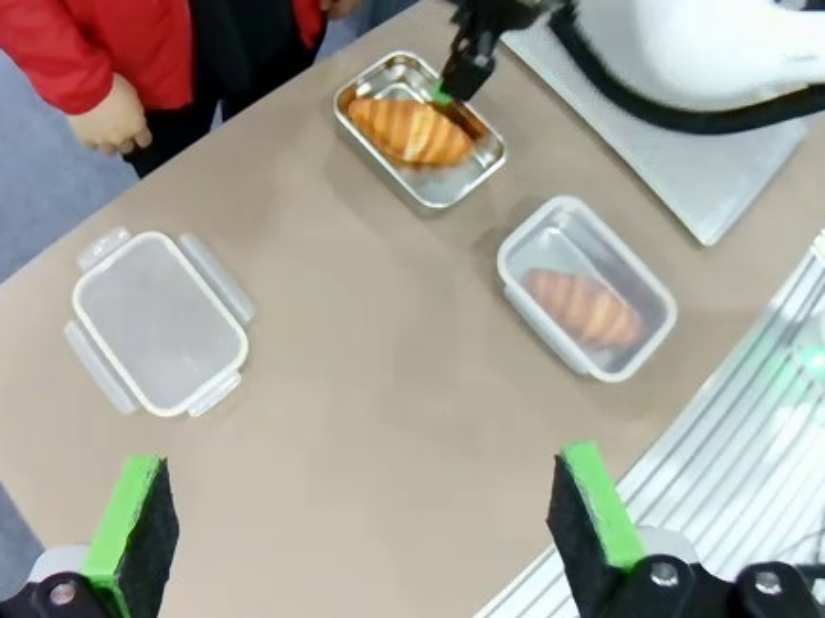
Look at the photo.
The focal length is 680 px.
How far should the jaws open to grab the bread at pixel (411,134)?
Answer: 7.3 cm
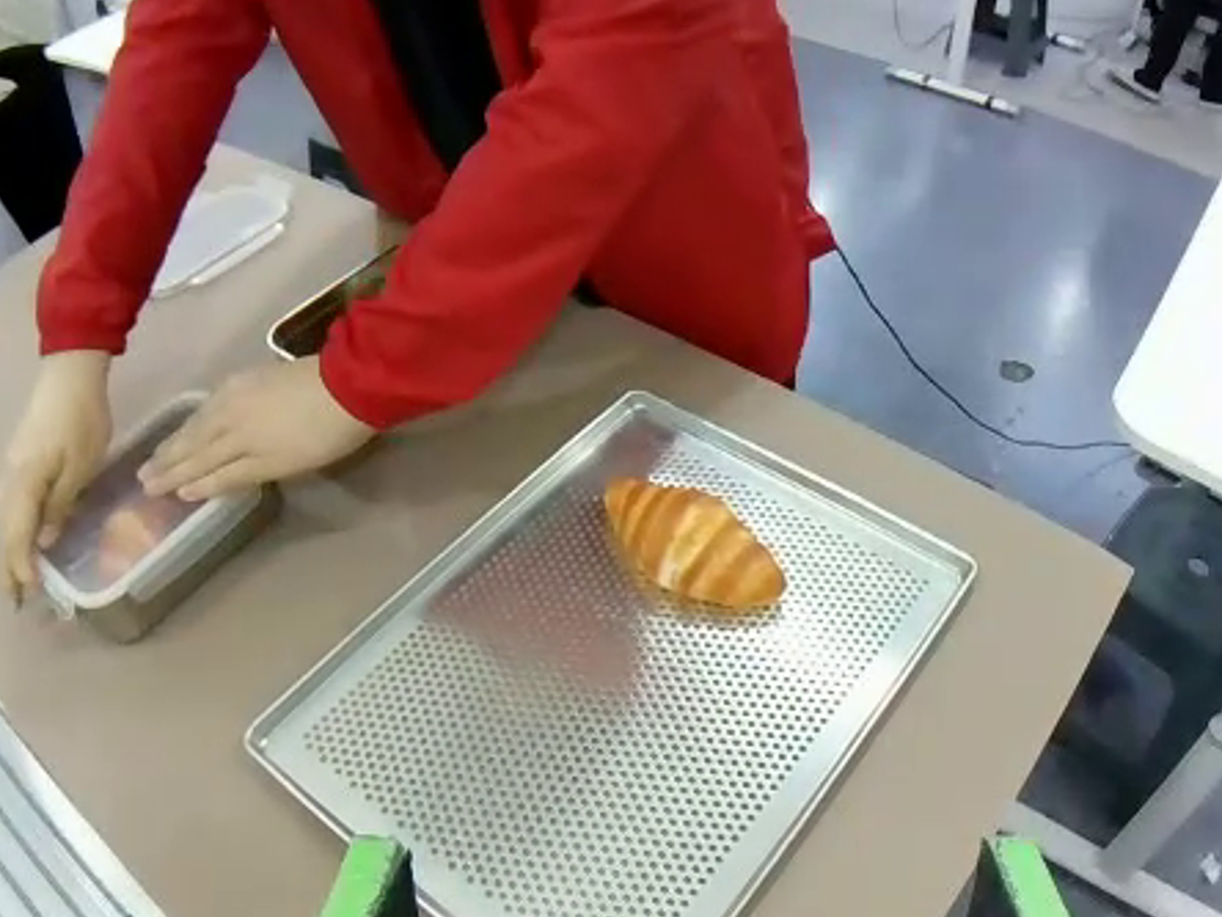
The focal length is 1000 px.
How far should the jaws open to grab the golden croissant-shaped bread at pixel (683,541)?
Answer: 6.9 cm
